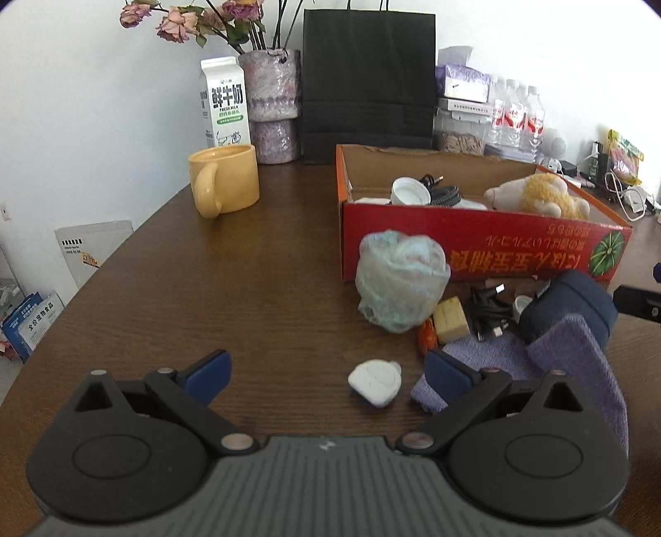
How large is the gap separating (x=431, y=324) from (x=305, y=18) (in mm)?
578

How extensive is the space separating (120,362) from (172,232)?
0.212 m

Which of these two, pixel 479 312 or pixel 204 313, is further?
pixel 204 313

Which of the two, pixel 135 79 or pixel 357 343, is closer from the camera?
pixel 357 343

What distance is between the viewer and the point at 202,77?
44.3 centimetres

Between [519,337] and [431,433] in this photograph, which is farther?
[519,337]

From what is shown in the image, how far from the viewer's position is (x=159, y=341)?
0.665ft

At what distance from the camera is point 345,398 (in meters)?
0.167

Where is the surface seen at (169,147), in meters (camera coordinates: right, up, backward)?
(-0.410, 0.332, -0.671)

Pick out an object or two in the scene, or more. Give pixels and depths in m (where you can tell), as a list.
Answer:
- coiled cord (444,193)
- dark blue pouch (578,303)
- brown counter (215,264): 0.286 m
- milk carton (225,110): 0.479 m
- pale yellow block (450,320): 0.196 m
- yellow plush toy (540,194): 0.260 m

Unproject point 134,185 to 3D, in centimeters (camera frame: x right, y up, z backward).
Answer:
(-55.4, 25.9, -72.8)

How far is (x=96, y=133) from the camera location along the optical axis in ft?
2.068

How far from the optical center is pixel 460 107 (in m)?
0.469

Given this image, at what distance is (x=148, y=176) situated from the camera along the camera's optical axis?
2.348 ft

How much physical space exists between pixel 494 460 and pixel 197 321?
0.720ft

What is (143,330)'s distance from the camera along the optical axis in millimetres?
211

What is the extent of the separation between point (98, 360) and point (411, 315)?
0.232 metres

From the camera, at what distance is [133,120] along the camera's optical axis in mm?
622
